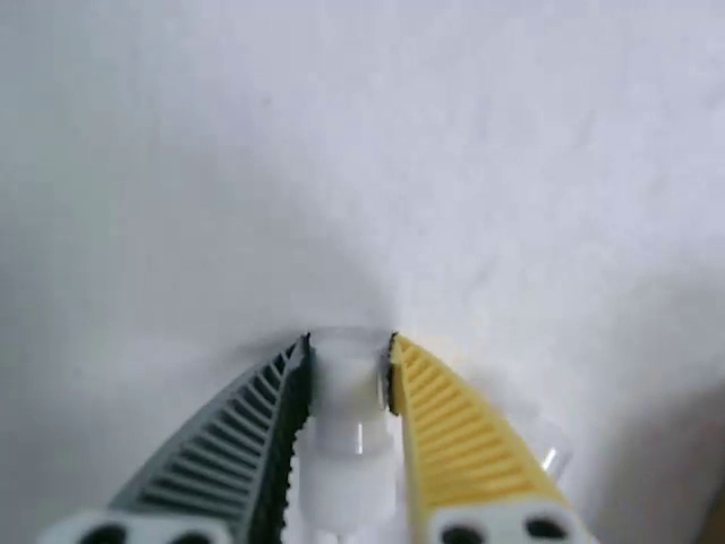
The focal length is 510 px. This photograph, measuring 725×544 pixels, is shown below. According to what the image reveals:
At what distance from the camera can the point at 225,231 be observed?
0.135 m

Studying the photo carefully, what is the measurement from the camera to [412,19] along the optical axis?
0.119 m

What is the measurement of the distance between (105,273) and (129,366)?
28 millimetres

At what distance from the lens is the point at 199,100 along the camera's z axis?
12.3cm

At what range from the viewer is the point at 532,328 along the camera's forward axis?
144mm

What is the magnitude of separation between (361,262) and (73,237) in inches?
2.98

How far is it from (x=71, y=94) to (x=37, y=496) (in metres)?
0.124

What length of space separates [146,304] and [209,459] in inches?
2.52

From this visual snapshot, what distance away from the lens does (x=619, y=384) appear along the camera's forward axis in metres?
0.150

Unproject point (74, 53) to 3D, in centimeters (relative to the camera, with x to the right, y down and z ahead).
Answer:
(-6.5, -5.0, 12.1)

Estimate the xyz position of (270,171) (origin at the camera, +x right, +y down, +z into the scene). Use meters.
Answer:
(-0.021, -0.024, 0.130)

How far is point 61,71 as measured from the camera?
4.80 inches

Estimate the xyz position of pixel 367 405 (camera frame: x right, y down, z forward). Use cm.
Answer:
(0.3, 3.3, 12.3)

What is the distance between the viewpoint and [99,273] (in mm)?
138

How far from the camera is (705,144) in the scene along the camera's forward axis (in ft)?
0.413

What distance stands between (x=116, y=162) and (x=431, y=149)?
0.078 metres

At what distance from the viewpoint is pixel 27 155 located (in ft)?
0.416

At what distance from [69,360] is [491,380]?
121mm
